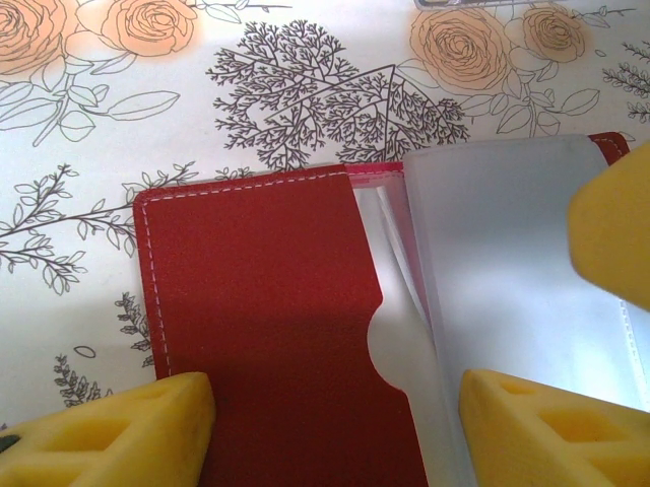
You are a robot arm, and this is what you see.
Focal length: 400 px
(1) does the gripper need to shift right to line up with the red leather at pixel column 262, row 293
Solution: No.
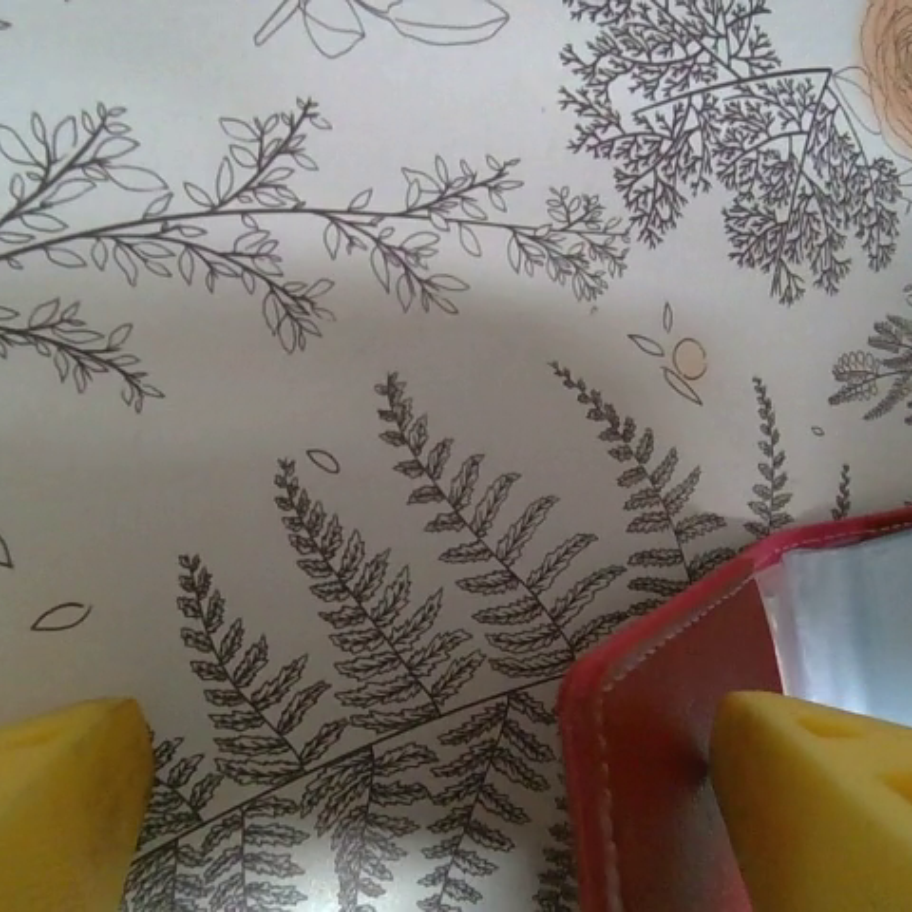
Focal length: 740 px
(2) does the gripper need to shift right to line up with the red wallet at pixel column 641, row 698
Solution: Yes.
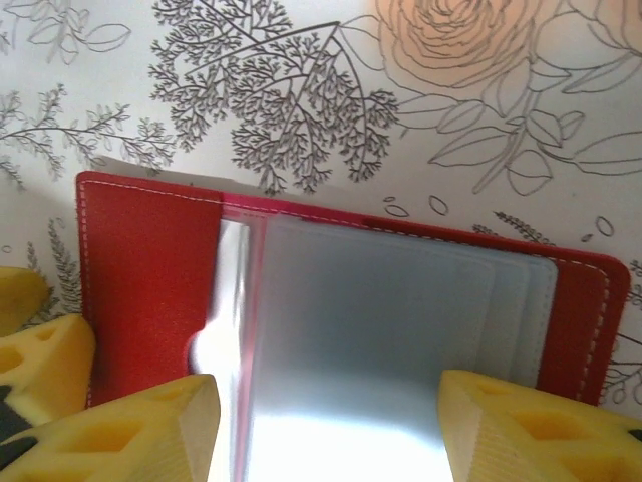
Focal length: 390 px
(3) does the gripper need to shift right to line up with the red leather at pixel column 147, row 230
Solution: No.
